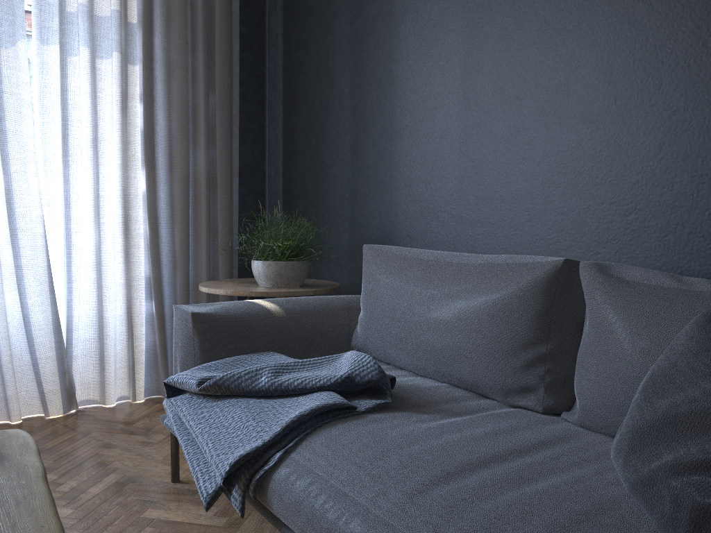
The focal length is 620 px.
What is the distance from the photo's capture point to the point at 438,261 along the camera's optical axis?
1854 mm

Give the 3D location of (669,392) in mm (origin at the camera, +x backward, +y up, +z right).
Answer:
(-957, -181, 489)

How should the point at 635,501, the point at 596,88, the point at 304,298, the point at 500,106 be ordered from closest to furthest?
the point at 635,501 → the point at 596,88 → the point at 500,106 → the point at 304,298

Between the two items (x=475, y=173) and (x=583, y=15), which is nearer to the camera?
(x=583, y=15)

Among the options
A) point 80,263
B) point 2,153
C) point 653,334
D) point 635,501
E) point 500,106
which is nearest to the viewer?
point 635,501

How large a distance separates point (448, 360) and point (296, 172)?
179 centimetres

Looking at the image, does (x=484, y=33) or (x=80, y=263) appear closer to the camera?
(x=484, y=33)

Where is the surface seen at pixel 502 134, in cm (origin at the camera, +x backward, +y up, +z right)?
(-201, 46, 48)

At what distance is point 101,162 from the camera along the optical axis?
9.12 ft

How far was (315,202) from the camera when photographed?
9.93 ft

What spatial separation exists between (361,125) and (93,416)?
1.75 meters

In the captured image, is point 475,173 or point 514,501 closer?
point 514,501

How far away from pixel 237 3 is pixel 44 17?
93 cm

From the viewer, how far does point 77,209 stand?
8.97 feet

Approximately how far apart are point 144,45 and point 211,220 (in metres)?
0.87

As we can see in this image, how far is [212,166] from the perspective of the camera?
3.12m

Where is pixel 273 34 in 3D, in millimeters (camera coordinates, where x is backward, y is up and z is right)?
(-3340, 1314, -446)

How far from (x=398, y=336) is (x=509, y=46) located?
0.99 meters

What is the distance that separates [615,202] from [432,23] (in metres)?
1.03

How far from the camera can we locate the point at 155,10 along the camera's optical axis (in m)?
2.86

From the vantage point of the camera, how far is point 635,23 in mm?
1612

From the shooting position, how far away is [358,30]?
2667 millimetres

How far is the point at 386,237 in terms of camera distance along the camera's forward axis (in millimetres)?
2553
